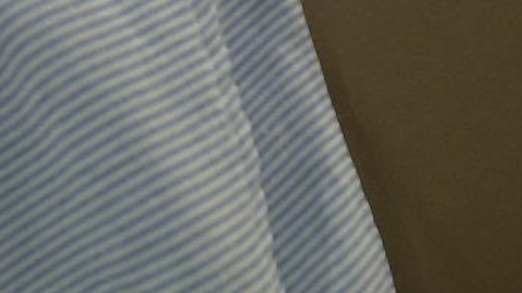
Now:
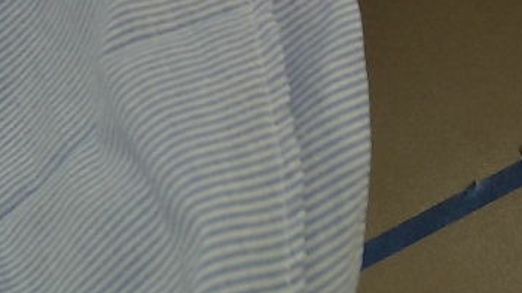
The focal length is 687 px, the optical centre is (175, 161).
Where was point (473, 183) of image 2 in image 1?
out of view
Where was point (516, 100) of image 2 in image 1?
out of view
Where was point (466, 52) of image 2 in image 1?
out of view
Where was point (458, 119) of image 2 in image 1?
out of view
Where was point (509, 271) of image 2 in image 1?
out of view
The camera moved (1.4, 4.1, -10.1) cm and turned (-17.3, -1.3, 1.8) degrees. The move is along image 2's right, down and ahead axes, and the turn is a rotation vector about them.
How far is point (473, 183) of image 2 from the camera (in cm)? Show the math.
Match in image 1: out of view, so can't triangulate
Depth by eye ≈ 26.5 cm
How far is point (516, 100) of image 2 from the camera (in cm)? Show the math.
Match in image 1: out of view, so can't triangulate
Depth by eye ≈ 26.0 cm
